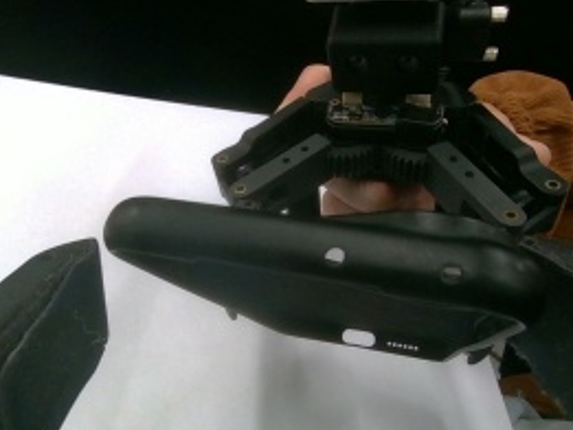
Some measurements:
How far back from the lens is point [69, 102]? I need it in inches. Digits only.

19.6

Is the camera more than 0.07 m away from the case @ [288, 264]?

yep

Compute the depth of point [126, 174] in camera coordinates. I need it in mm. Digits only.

396

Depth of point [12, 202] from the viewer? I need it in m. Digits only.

0.338

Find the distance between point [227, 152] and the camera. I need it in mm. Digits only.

204

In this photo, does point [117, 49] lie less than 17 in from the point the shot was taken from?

nope

